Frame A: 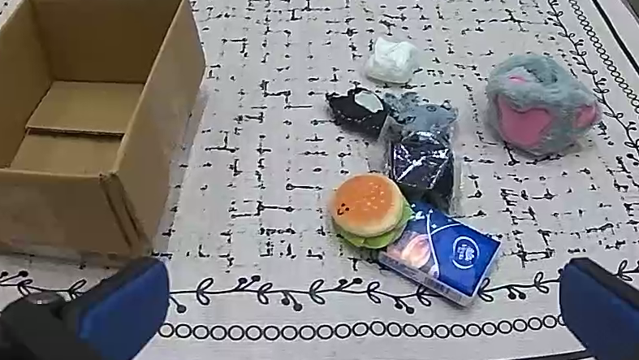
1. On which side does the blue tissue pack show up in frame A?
Right
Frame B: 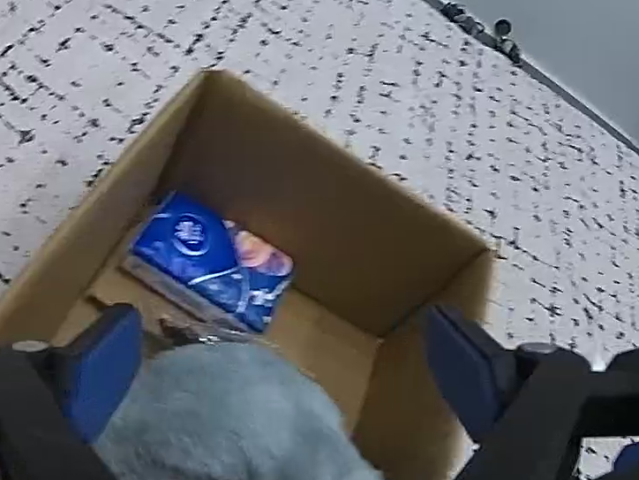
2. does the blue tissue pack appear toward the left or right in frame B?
Left
